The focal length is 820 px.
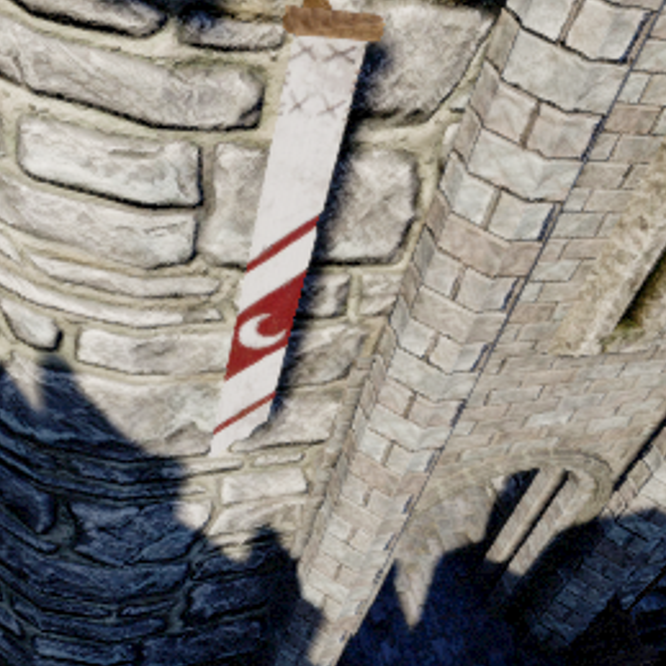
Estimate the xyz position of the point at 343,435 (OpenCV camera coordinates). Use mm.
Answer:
(109, 681, 5746)

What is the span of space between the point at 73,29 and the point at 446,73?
163cm

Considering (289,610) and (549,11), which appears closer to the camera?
(549,11)

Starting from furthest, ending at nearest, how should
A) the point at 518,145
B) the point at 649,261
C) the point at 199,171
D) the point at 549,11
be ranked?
the point at 649,261 > the point at 199,171 > the point at 518,145 > the point at 549,11

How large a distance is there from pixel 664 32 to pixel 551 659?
7.34 metres

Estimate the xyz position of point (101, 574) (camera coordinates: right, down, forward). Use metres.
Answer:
(-1.64, 1.73, 6.39)

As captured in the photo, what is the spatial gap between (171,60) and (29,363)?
2.20 m

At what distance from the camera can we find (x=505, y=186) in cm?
370

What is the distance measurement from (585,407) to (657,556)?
4.22 metres

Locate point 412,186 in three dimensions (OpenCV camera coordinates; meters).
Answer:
(0.44, -0.78, 4.26)

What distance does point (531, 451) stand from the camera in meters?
6.65

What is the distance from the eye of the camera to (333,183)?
411 cm

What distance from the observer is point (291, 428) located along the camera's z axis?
18.4ft

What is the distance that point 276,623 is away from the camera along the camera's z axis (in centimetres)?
771

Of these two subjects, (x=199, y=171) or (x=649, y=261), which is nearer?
(x=199, y=171)

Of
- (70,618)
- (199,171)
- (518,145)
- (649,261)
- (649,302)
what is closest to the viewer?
(518,145)

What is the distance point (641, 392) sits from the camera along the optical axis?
21.2 ft

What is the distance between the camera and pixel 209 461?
5.63 meters

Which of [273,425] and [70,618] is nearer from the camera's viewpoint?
[273,425]

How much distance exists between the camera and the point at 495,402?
597 cm

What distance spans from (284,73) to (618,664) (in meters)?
8.08

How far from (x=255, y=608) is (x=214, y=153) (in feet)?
16.0

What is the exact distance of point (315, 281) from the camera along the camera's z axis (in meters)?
4.60
